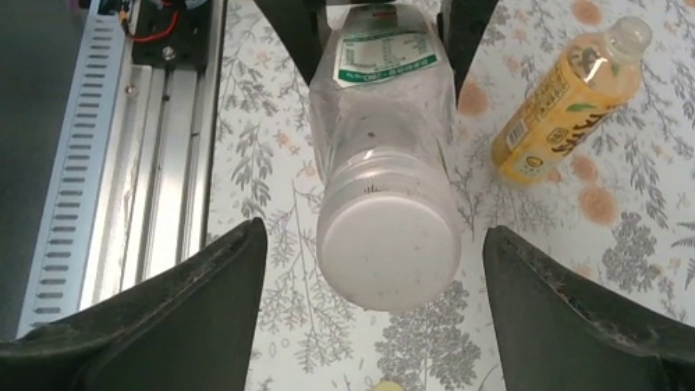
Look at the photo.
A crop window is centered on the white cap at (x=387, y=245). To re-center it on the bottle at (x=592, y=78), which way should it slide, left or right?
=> Right
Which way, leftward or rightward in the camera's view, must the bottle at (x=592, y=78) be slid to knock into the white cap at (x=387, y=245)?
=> Leftward
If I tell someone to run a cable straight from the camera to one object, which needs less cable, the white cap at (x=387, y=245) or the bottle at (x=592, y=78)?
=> The white cap
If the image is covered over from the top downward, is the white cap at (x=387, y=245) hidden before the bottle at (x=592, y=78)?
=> No
